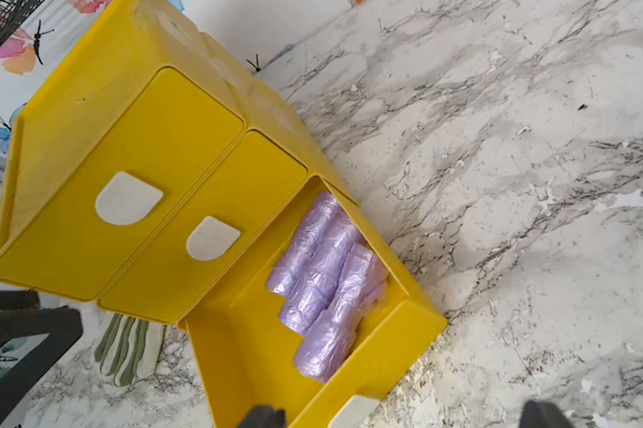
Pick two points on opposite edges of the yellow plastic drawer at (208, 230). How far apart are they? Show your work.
Physical size ≈ 18.1 cm
Edges: (133, 315), (282, 150)
Apparent size = √((282 - 133)² + (315 - 150)²) = 222 px
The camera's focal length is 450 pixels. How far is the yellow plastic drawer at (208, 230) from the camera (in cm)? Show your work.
Distance = focal length × physical size / apparent size = 450 × 18.1 / 222 = 36.7 cm
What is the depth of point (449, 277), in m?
0.371
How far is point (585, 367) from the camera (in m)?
0.291
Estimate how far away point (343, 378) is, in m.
0.311
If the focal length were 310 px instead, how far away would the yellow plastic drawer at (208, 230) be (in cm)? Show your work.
Distance = focal length × physical size / apparent size = 310 × 18.1 / 222 = 25.3 cm
